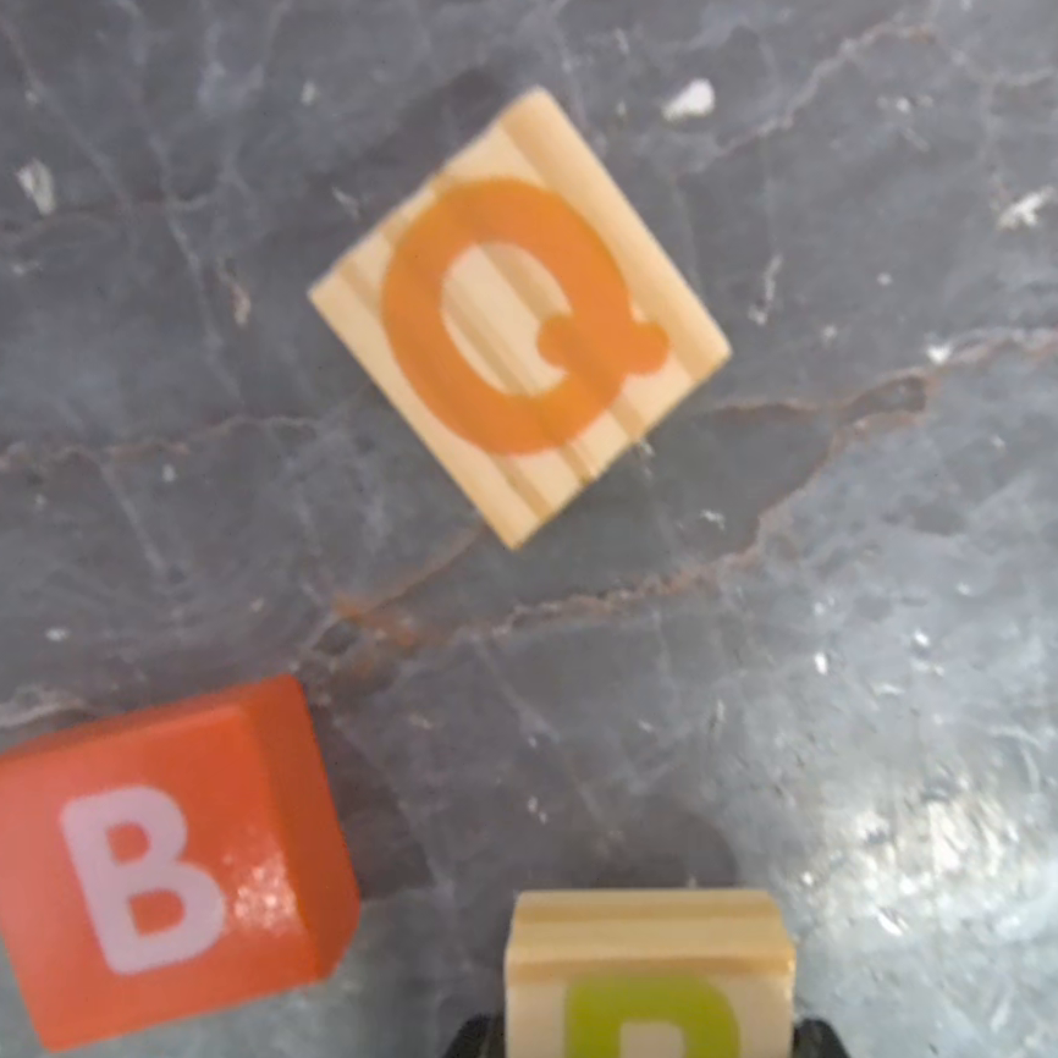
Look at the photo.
The span of the block near (521, 317) from edge to edge is 3 cm.
The z-distance from the camera to the block near (521, 317) is 8 cm.
